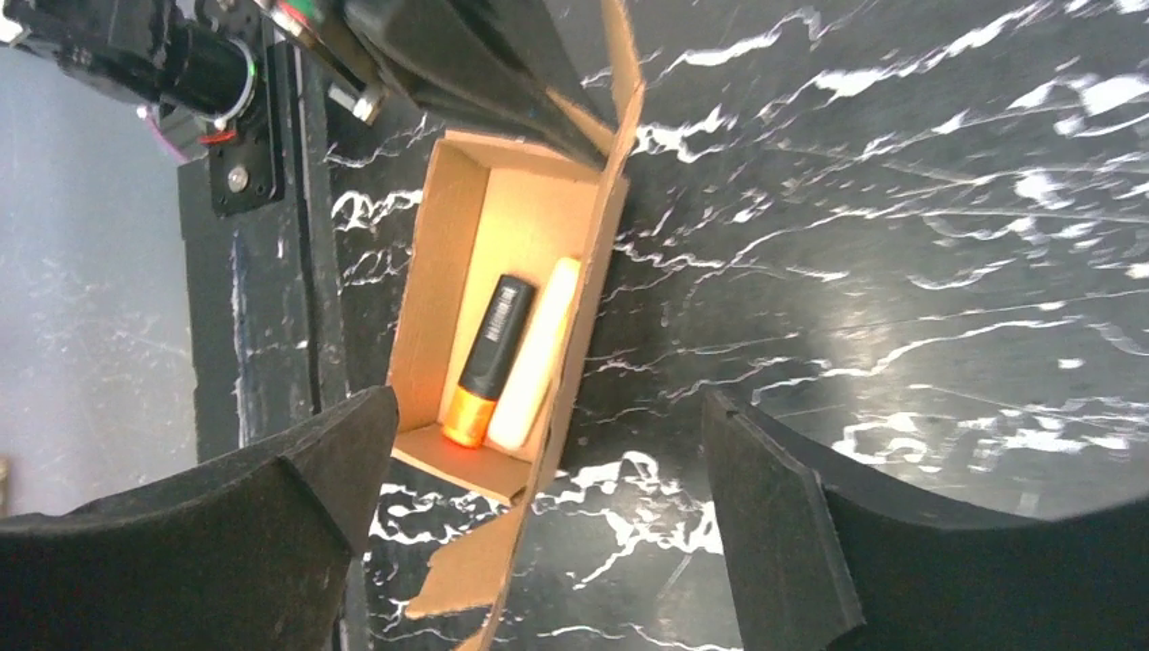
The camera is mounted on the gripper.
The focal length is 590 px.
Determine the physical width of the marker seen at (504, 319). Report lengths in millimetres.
Looks like 26 millimetres.
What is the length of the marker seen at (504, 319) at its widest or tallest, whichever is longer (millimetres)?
around 106 millimetres
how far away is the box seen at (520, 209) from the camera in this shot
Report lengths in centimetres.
Somewhere near 35.8 centimetres.
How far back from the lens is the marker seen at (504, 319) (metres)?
Close to 0.345 metres.
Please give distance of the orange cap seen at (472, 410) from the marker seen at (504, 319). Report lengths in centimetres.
I'd say 5.9 centimetres.
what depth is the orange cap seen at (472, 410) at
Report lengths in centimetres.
The camera is 35.3 centimetres from the orange cap seen at (472, 410).
